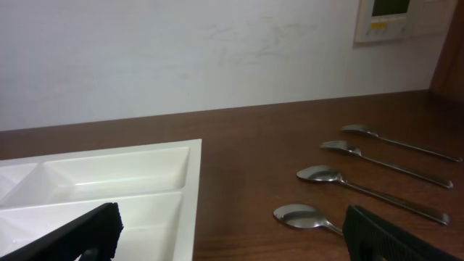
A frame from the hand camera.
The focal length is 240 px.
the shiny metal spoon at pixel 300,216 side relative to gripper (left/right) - right
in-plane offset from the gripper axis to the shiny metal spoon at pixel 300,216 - 9.1 centimeters to the right / 15.9 centimeters down
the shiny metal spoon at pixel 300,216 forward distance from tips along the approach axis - 16.1 centimeters
